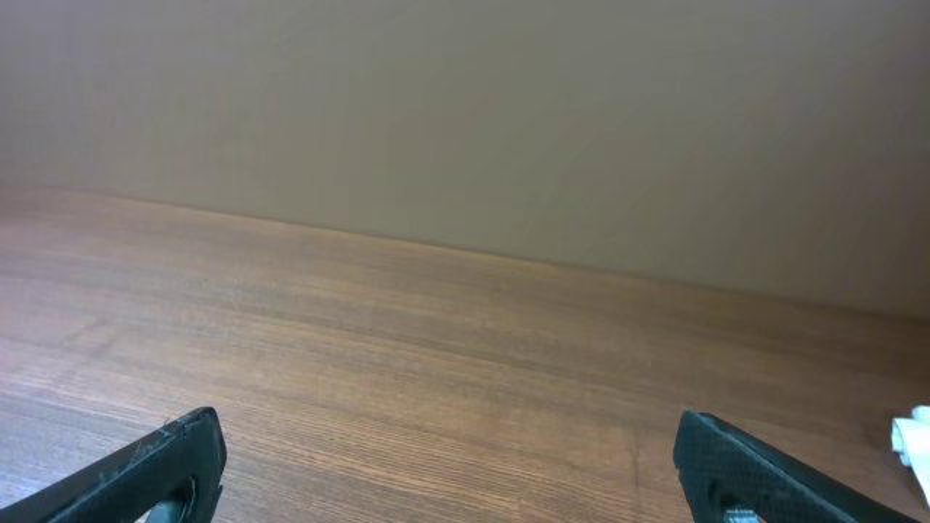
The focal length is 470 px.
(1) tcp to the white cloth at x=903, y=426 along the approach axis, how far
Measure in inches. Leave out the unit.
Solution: 7.8
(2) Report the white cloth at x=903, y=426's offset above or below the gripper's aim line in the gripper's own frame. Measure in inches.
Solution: down 7.4
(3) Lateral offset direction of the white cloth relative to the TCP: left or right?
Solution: right
